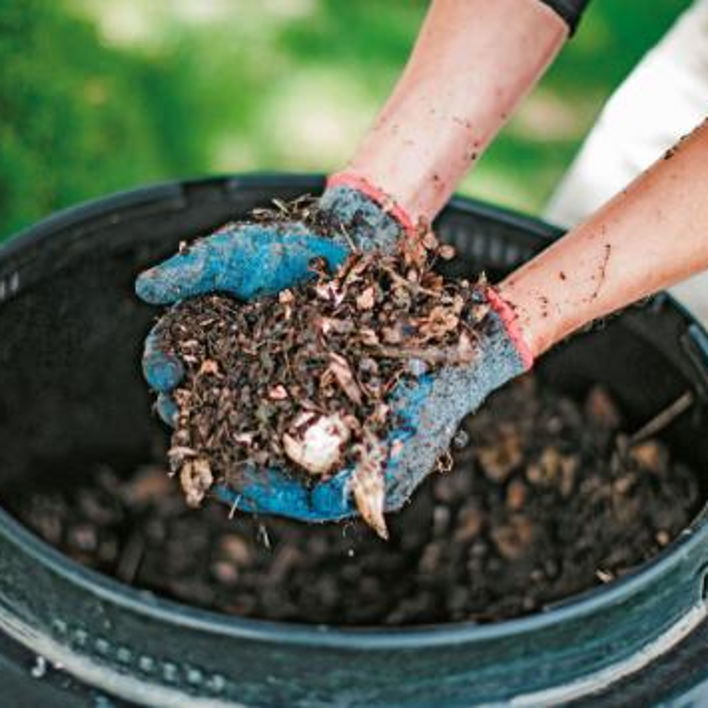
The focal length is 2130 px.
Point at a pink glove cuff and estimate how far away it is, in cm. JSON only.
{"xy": [373, 196], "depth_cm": 151.7}
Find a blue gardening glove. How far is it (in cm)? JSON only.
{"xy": [407, 439], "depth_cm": 138.9}
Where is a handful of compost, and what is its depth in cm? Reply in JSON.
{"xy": [318, 365], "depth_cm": 140.5}
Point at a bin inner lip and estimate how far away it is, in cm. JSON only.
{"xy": [216, 621], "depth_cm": 123.2}
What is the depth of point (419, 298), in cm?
143.5
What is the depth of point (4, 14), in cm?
199.1
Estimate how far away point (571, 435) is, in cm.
177.7
